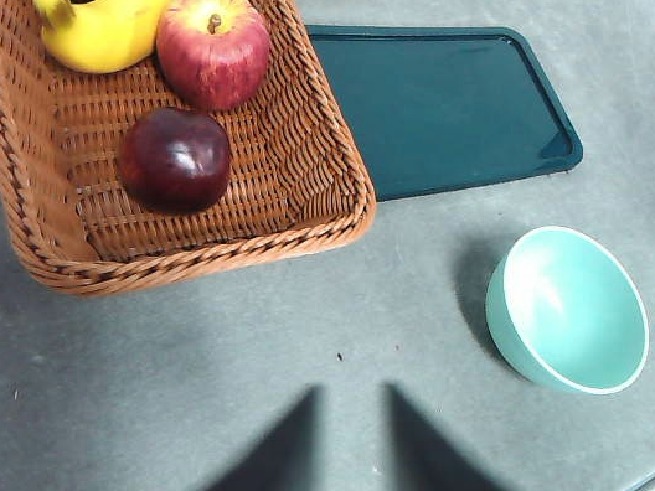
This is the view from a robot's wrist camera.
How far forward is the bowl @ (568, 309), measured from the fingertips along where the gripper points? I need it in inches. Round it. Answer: About 12 in along the axis.
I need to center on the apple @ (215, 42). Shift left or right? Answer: That's left.
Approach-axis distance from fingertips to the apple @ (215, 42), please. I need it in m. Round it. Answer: 0.26 m in the pointing direction.
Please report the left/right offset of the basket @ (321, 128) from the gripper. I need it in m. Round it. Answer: From here, 0.02 m to the left.
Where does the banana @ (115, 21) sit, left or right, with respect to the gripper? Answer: Hmm, left.
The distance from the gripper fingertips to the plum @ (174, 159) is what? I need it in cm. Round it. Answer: It's 22 cm.
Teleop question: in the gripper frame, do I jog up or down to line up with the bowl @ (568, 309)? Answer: You'd move down.
